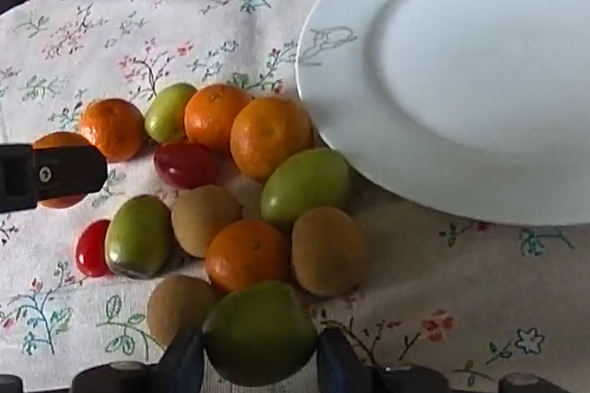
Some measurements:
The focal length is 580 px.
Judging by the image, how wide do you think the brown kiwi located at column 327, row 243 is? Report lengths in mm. ~24 millimeters
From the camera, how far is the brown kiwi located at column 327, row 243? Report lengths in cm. ~18.7 centimeters
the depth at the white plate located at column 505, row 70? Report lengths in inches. ~8.8 inches
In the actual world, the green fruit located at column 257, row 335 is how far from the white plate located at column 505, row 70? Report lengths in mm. ~164 millimeters
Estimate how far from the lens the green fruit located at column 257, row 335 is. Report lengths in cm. ~13.3 centimeters
